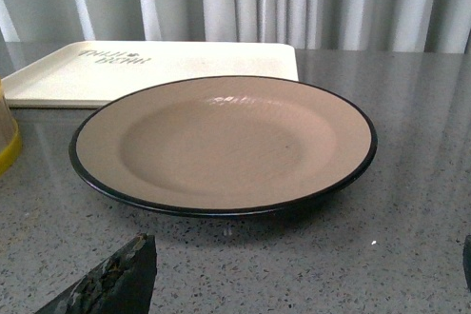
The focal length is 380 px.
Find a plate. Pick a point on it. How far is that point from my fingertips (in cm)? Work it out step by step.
Where the fingertips would meet: at (300, 245), depth ≈ 10.0 cm
Plate: at (222, 142), depth ≈ 33.2 cm
Forward = object depth − fingertip depth = 33.2 − 10.0 = 23.2 cm
Right of the fingertips ≈ -5.0 cm
Down from the fingertips ≈ -3.9 cm
Total distance = √(forward² + right² + down²) = √(23.2² + (-5.0)² + (-3.9)²) = 24.1 cm
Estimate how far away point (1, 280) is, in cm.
21.9
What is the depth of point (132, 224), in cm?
26.4
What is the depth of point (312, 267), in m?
0.230
